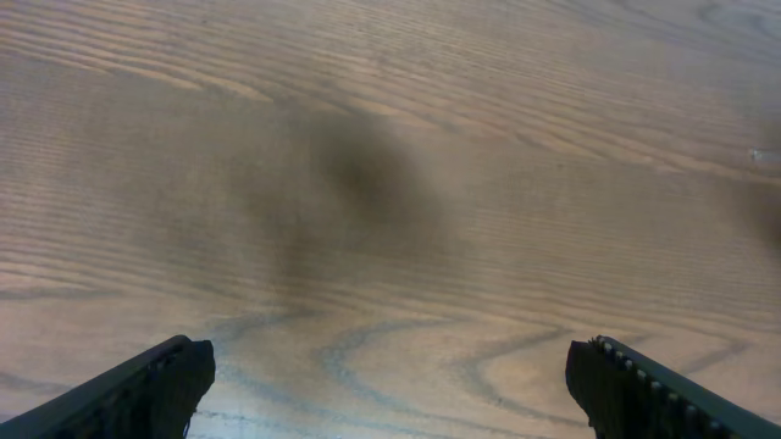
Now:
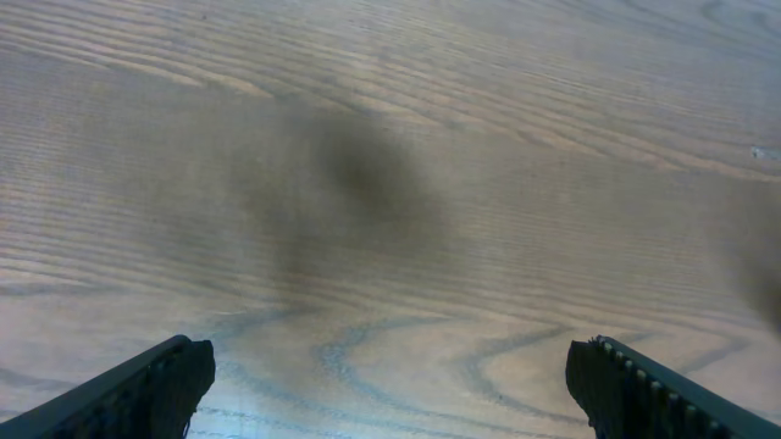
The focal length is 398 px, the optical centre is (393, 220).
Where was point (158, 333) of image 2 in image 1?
[157, 337]
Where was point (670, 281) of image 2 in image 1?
[669, 282]
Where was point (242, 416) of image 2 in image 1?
[241, 419]
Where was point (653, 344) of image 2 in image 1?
[652, 346]
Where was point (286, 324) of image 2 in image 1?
[285, 328]
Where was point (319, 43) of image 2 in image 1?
[318, 47]
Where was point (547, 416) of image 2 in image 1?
[547, 418]
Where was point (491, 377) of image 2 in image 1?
[490, 379]
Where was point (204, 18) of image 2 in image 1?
[204, 23]
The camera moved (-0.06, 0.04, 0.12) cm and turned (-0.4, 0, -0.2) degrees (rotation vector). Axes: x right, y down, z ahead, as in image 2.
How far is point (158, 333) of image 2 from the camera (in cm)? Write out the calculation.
Match in image 1: (157, 337)
Lens distortion: small
Without the rotation = (157, 337) rotated by (0.4, 0, 0.2) degrees = (157, 333)
Parallax in x = 157 - 158 = -1 px, too small to triangulate
Depth ~ 28.0 cm
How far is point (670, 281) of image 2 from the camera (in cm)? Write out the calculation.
Match in image 1: (669, 282)
Lens distortion: small
Without the rotation = (669, 282) rotated by (0.4, 0, 0.2) degrees = (668, 280)
Parallax in x = 668 - 670 = -2 px, too small to triangulate
Depth ~ 38.4 cm
